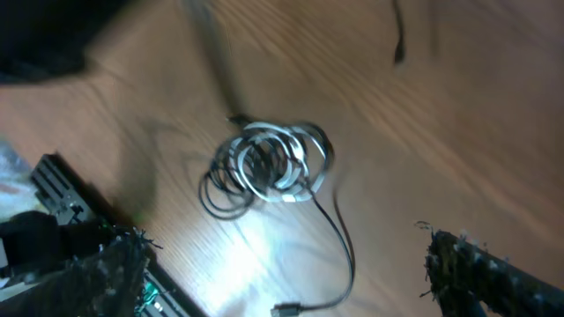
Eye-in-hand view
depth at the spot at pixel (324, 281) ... 39.9 centimetres
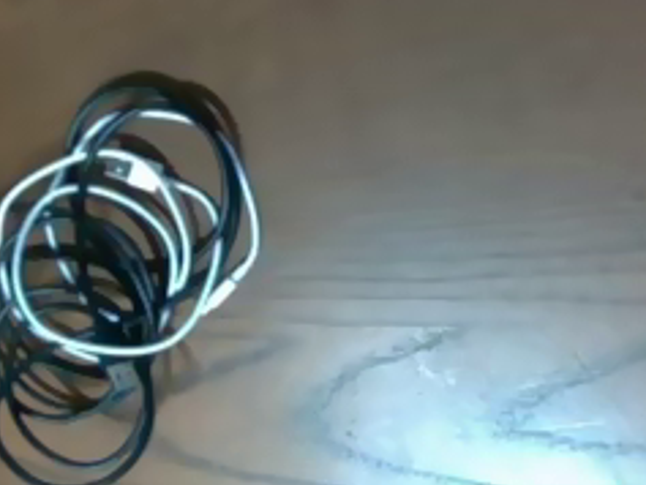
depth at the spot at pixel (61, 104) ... 43.1 centimetres
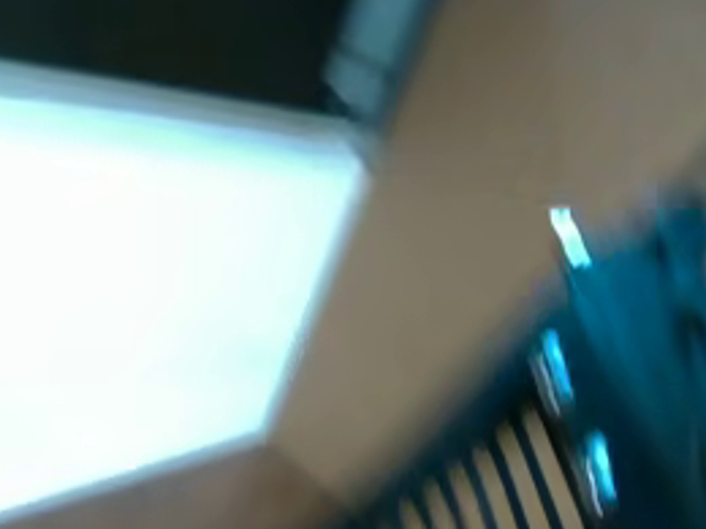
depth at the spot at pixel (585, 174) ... 84.8 centimetres
